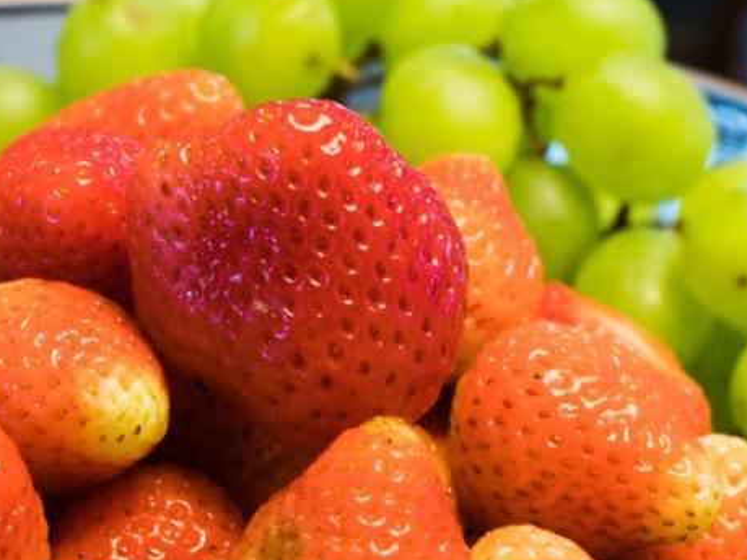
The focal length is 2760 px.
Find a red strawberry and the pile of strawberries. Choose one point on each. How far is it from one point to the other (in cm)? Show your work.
Red strawberry: at (297, 272), depth ≈ 31.1 cm
Pile of strawberries: at (170, 458), depth ≈ 33.6 cm
Difference in the image plane ≈ 2.5 cm
Depth difference = 33.6 - 31.1 = 2.5 cm
Distance = sqrt(difference in the image plane^2 + depth difference^2) = sqrt(2.5^2 + 2.5^2) = 3.5 cm
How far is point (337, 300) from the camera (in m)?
0.31
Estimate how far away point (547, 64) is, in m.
0.40
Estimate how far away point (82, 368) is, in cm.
31.1
